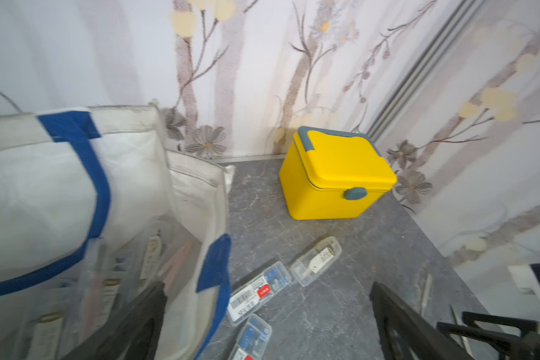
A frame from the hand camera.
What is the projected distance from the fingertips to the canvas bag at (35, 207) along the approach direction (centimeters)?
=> The canvas bag at (35, 207): 12.5 centimeters.
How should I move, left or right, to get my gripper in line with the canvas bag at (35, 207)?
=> Left!
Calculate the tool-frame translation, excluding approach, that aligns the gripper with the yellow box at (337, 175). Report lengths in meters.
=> Move the gripper 0.129 meters right and 0.084 meters down.
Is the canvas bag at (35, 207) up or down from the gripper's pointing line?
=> In the gripper's frame, the vertical direction toward the canvas bag at (35, 207) is down.
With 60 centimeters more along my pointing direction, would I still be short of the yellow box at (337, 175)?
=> No.
